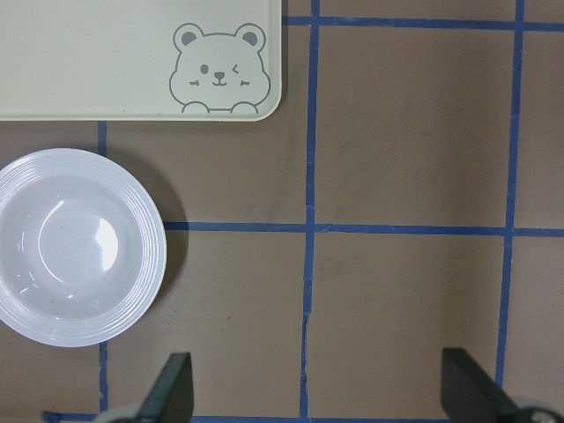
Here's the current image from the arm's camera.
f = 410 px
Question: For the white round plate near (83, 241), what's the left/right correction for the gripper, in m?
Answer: Just about 0.249 m left.

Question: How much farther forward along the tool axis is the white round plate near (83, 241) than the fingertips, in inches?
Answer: Approximately 12.6 in.

